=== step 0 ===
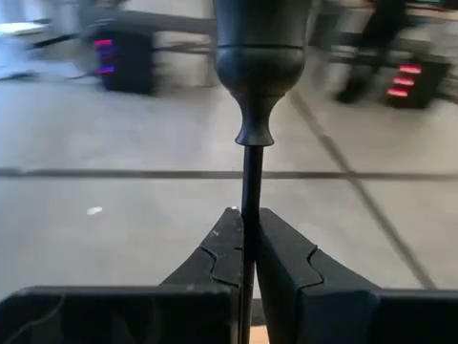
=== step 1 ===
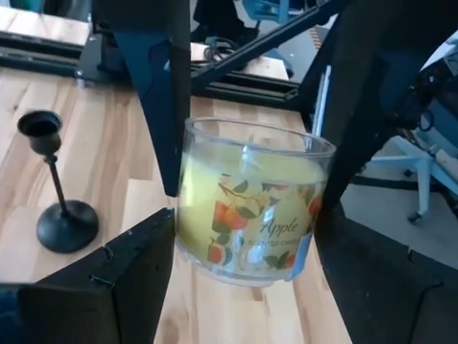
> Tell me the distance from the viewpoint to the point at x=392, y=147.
2.25m
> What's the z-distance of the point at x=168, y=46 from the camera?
0.09m
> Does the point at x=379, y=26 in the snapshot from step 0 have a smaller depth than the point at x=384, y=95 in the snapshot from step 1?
no
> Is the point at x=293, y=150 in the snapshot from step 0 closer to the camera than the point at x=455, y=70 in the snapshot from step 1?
no
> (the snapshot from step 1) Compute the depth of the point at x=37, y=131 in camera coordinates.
0.25m
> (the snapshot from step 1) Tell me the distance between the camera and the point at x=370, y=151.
0.10m
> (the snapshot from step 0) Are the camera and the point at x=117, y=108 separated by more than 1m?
yes
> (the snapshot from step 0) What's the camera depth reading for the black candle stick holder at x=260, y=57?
0.08m
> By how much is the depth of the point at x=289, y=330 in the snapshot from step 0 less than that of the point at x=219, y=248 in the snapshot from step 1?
0.03m
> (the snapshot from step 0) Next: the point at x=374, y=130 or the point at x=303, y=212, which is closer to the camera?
the point at x=303, y=212
